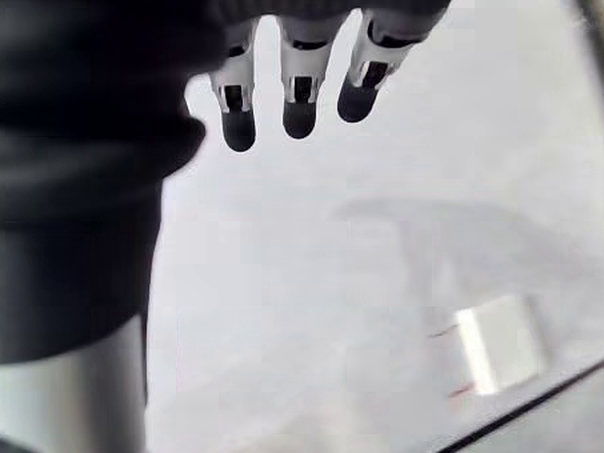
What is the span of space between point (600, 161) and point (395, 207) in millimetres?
415

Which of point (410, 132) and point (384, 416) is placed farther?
point (410, 132)

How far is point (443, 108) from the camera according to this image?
49.0cm

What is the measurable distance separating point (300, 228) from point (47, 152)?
0.328 meters

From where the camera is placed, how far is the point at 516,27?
590 mm

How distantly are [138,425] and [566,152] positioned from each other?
26.96 inches

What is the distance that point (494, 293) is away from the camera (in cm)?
49.7

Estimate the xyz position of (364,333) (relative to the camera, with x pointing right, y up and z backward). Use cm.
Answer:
(5.8, -10.0, -39.5)

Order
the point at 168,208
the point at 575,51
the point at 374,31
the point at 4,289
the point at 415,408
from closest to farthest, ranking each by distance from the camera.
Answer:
the point at 4,289
the point at 374,31
the point at 168,208
the point at 415,408
the point at 575,51

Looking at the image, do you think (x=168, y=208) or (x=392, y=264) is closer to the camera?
(x=168, y=208)

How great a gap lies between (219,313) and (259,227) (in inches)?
3.18

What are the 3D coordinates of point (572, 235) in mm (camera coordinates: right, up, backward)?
(360, -10, -593)

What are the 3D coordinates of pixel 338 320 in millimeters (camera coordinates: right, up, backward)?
(32, -86, -381)

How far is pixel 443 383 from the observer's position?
44.0 centimetres

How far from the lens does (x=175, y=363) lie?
29.8 centimetres

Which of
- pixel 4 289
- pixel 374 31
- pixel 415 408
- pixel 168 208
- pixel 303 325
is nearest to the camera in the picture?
pixel 4 289

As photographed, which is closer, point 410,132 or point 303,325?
point 303,325

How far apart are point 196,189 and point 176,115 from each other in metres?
0.275

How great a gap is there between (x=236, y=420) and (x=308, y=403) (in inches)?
2.65

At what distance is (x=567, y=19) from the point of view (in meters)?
0.652

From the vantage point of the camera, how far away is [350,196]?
1.326ft

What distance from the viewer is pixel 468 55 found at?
1.729ft

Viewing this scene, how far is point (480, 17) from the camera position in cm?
55.1
